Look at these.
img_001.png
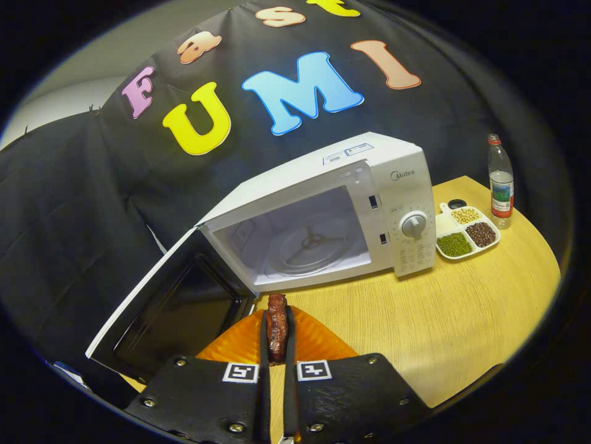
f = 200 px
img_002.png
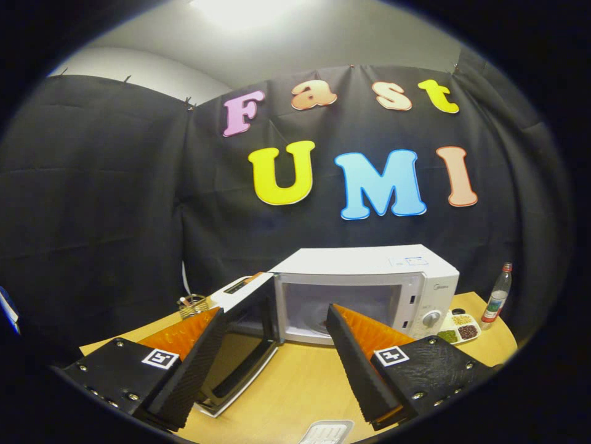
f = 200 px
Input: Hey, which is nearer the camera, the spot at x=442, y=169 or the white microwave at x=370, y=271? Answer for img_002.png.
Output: The white microwave at x=370, y=271
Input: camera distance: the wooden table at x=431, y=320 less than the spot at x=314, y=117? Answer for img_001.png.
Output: Yes
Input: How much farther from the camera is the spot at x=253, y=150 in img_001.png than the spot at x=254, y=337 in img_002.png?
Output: 0.348 m
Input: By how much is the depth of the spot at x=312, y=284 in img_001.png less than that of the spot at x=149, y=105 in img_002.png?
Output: 0.388 m
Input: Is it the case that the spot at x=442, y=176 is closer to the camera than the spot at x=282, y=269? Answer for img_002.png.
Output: No
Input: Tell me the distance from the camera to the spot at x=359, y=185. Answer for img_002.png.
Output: 0.767 m
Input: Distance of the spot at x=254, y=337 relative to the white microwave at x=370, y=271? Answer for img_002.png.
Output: 0.278 m
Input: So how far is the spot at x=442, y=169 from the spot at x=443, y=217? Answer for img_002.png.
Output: 0.224 m
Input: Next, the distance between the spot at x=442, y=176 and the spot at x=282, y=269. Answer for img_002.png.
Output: 0.749 m
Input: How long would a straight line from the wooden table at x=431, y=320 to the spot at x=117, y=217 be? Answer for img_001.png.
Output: 1.253 m
